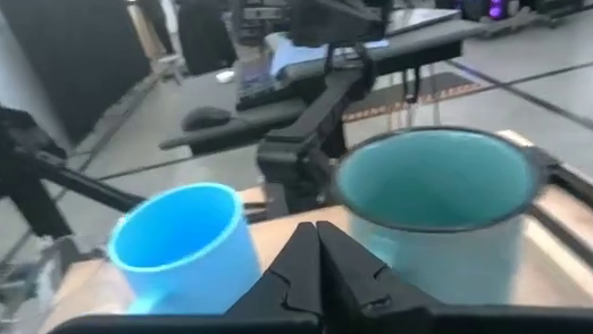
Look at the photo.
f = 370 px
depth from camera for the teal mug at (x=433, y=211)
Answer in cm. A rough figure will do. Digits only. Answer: 27
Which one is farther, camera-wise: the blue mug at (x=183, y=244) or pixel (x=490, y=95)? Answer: pixel (x=490, y=95)
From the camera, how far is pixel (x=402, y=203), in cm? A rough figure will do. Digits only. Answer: 27
